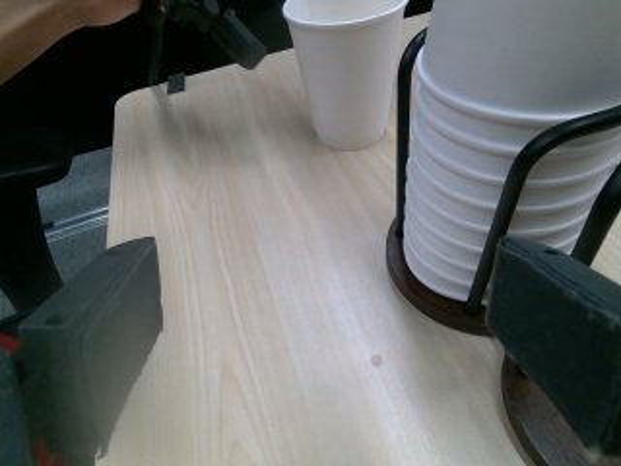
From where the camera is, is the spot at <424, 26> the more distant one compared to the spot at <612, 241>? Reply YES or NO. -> YES
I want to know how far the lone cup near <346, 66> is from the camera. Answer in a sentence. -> By my estimate, the lone cup near <346, 66> is 301 mm from the camera.
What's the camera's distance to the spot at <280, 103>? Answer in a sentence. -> The range from the camera to the spot at <280, 103> is 419 mm.
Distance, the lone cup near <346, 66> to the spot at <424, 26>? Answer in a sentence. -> The actual distance between the lone cup near <346, 66> and the spot at <424, 26> is close to 265 mm.
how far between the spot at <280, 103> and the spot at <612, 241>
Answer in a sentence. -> From the spot at <280, 103> to the spot at <612, 241> it is 295 mm.
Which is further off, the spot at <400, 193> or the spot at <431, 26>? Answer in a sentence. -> When the spot at <400, 193> and the spot at <431, 26> are compared by camera distance, the farther is the spot at <400, 193>.
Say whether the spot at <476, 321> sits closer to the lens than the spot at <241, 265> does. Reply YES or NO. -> YES
